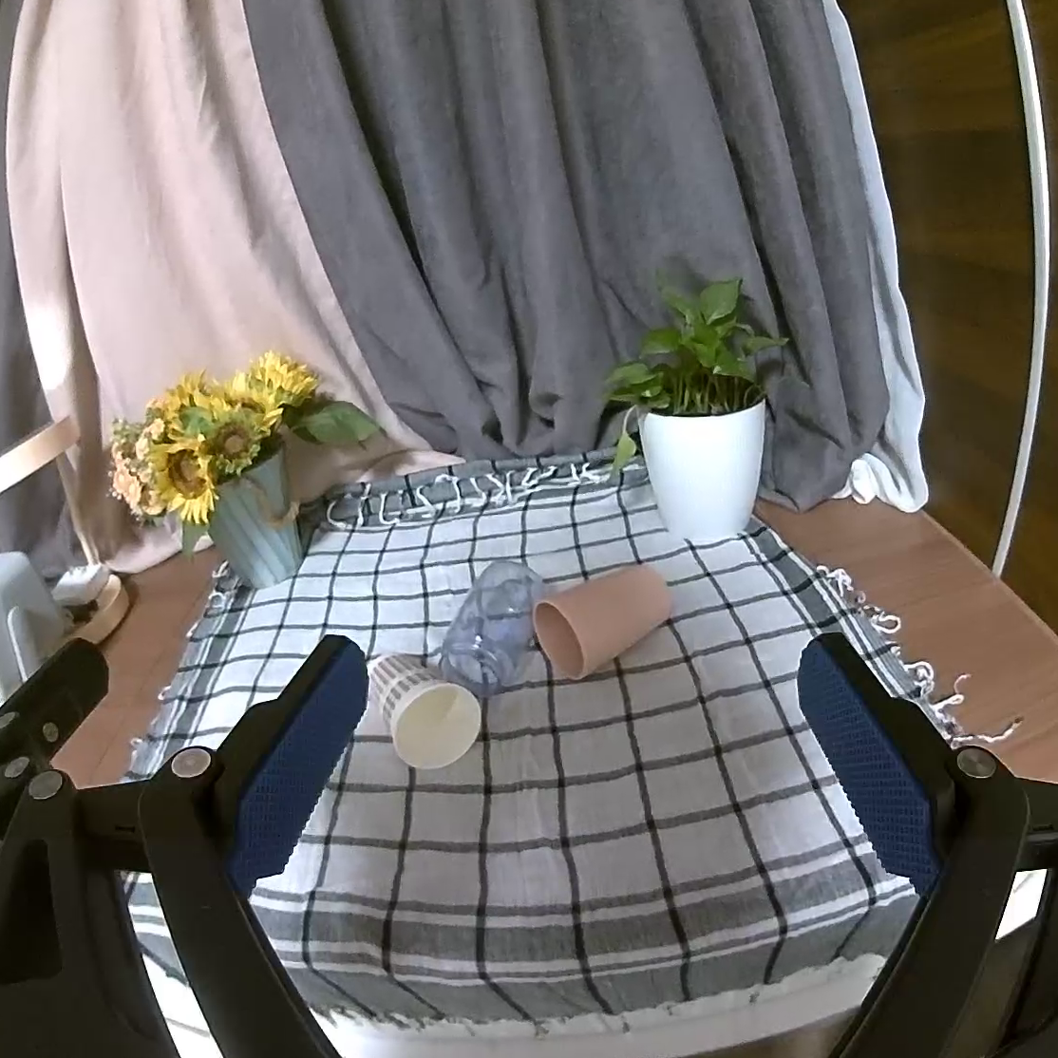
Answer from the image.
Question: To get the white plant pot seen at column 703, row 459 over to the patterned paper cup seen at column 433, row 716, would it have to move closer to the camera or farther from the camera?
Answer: closer

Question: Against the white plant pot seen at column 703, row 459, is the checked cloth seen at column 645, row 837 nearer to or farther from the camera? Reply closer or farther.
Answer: closer

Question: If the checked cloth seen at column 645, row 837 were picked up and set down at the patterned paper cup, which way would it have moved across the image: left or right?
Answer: left

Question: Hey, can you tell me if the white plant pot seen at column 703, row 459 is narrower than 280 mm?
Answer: yes

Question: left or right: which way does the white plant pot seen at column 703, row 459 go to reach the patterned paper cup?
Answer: left

